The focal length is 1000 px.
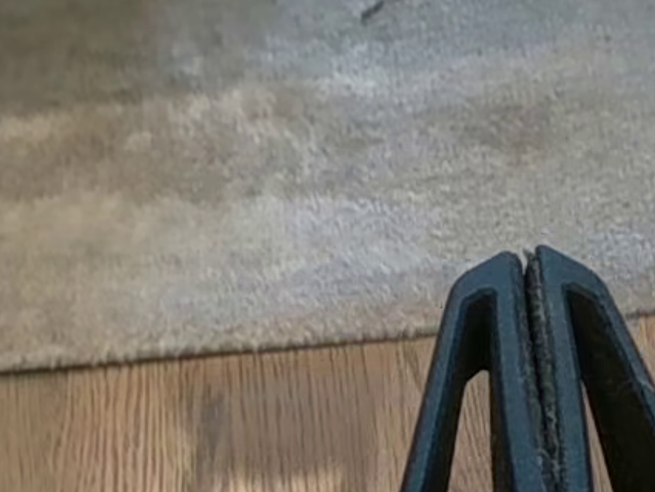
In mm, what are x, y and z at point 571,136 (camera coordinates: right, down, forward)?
(173, -76, 697)

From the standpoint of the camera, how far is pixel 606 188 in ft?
2.23

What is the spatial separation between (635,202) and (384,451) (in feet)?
0.80

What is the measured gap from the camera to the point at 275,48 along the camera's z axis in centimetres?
75.8

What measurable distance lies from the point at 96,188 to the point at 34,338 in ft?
0.38

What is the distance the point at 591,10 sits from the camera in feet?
2.38

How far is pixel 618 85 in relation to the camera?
70.3 cm

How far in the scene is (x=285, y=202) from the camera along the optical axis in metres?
0.72

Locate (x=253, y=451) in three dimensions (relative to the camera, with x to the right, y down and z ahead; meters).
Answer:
(-0.050, 0.141, 0.679)

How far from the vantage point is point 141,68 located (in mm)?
771

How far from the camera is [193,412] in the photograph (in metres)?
0.69

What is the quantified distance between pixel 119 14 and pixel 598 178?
14.94 inches

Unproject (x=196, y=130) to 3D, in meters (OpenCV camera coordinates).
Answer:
(-0.093, -0.082, 0.748)

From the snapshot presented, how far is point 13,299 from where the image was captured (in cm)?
73.0

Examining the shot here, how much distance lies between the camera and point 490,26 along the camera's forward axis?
0.73 metres
